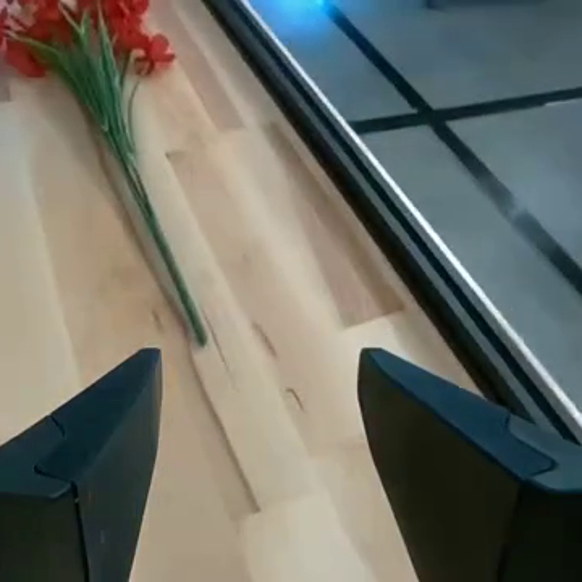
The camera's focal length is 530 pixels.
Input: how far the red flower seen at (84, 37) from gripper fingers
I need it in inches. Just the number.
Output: 14.0
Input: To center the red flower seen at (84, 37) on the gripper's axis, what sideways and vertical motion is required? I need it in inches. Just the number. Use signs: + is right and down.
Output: [-4.4, -3.6]
